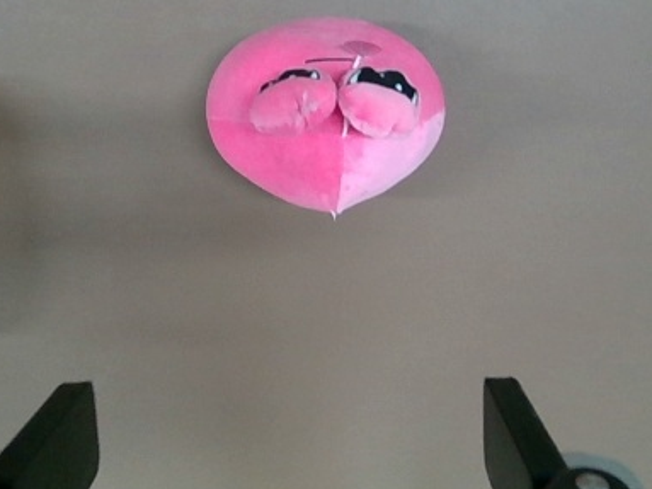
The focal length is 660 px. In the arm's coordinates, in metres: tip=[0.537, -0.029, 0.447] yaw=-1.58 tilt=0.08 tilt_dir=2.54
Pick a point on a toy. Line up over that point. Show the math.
Toy: pixel (324, 108)
Going straight down, the gripper lands at: (333, 161)
Gap right in the image: about -0.004 m
Gap up in the image: about 0.042 m
Image right, in the arm's axes = (cos(yaw), sin(yaw)) = (cos(-1.58), sin(-1.58)) = (-0.009, -1.000)
Image up, in the arm's axes = (-sin(yaw), cos(yaw)) = (1.000, -0.009)
Move = gap right * image right + gap up * image up = -0.004 * (-0.009, -1.000) + 0.042 * (1.000, -0.009) = (0.042, 0.004) m
New position = tip + move = (0.537, -0.029) + (0.042, 0.004) = (0.579, -0.025) m
Length of the move = sqrt(0.042^2 + 0.004^2) = 0.042 m
Lined up before the move (within 0.02 m)? 0.042 >= 0.02, so no
